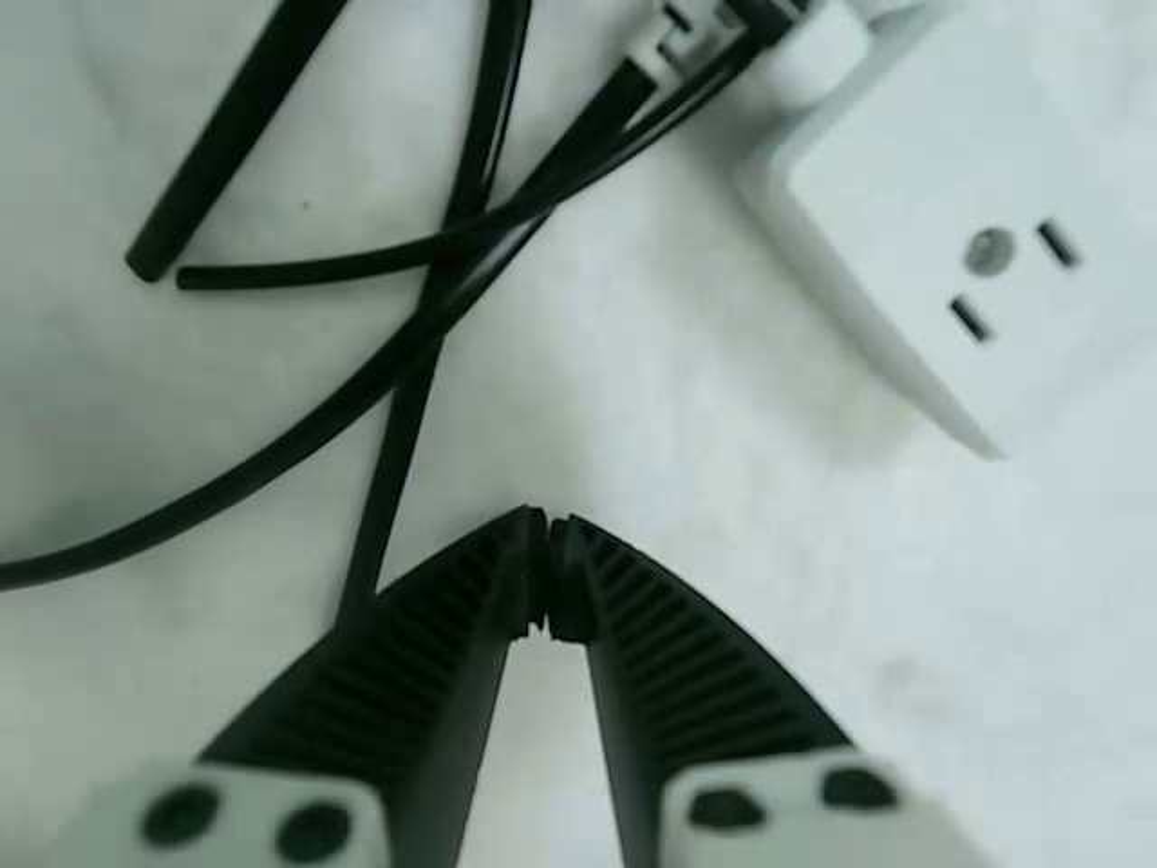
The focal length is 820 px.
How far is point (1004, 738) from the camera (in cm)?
14.9
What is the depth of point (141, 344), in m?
0.126
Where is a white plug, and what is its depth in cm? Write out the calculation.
Location: (942, 207)
Opposite edges: (839, 85), (1094, 377)
Size in the image = √((1094 − 839)² + (377 − 85)²) = 388 px
Actual size ≈ 4.9 cm
Distance = focal length × actual size / size in the image = 820 × 4.9 / 388 = 10.4 cm
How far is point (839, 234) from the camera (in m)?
0.097
